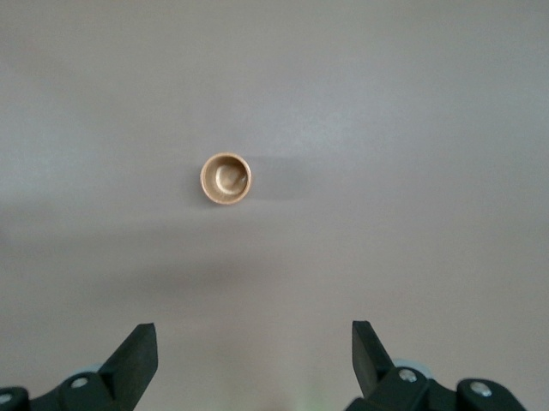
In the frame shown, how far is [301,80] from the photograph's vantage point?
2.063 ft

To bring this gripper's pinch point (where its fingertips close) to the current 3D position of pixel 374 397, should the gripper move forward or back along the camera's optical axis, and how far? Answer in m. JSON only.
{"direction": "back", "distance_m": 0.067}

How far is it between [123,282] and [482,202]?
746mm

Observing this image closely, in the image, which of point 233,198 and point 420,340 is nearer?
point 233,198

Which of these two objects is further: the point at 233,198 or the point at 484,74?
the point at 484,74

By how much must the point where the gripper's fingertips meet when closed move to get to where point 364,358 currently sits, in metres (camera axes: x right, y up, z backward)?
(0.045, 0.001, 0.036)

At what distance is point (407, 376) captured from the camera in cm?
10.2

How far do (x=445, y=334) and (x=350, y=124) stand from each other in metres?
0.487

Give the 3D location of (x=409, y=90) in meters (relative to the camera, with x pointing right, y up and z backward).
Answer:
(0.257, 0.226, -0.638)

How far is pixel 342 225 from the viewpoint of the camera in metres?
0.666

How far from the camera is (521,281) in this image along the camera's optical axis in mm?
693

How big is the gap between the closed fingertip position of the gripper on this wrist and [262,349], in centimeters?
58.1

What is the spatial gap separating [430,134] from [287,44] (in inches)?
12.83

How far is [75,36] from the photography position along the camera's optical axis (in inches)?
23.81

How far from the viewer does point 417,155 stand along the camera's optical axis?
25.75 inches

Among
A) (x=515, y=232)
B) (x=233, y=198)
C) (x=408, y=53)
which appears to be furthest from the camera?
(x=515, y=232)

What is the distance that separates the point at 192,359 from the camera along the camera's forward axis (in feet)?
2.263

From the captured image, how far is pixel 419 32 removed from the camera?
2.050 feet

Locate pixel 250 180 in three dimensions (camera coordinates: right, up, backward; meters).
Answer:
(-0.044, 0.044, -0.556)

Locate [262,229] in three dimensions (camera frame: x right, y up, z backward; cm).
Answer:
(-2.7, -4.6, -66.2)

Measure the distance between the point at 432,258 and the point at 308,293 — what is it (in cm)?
26.6

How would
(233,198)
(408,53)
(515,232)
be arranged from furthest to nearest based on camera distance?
(515,232) → (408,53) → (233,198)

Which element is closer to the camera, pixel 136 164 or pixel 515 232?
pixel 136 164

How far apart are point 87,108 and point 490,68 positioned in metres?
0.777

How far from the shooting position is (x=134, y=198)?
0.645 metres

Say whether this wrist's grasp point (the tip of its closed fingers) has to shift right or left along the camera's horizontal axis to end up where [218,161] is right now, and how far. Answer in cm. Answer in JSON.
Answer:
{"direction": "left", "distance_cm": 9.3}

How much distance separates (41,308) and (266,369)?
475 mm
